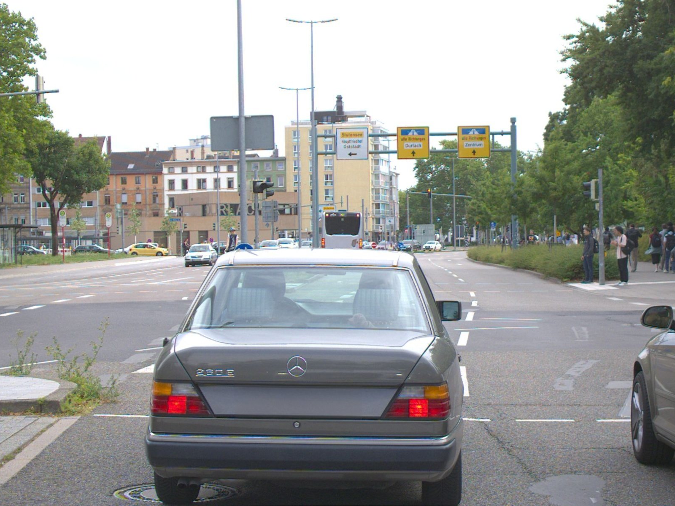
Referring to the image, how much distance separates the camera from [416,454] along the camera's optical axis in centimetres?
678

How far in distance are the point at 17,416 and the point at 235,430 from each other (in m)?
5.56

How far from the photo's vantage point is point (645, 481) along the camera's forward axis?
30.5 feet

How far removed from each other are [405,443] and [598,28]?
61.8 m

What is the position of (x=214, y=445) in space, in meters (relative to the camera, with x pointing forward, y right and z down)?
(6.81, -0.58, 0.90)

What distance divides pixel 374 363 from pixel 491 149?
234 feet

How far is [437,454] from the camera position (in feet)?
22.1

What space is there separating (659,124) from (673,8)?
5240 millimetres

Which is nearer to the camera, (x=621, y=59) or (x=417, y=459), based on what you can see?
(x=417, y=459)

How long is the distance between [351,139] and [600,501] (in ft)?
228

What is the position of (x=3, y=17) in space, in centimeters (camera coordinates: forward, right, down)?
(7275, -1684, -1178)

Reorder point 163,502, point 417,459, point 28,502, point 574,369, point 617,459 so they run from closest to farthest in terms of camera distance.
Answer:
point 417,459, point 163,502, point 28,502, point 617,459, point 574,369

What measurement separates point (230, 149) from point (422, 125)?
3870 centimetres

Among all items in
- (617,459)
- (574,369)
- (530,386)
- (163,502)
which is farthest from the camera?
(574,369)

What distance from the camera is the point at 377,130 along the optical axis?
77371mm

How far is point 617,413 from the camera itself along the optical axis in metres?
12.6

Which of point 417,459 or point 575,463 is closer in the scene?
point 417,459

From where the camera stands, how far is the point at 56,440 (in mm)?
10560

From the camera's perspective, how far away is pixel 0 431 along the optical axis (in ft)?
36.6

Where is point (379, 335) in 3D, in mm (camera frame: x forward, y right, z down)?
(7624, 219, 431)

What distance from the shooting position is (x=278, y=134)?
39669mm

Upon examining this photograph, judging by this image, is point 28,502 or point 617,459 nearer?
point 28,502

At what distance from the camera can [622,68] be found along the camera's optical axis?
208 ft
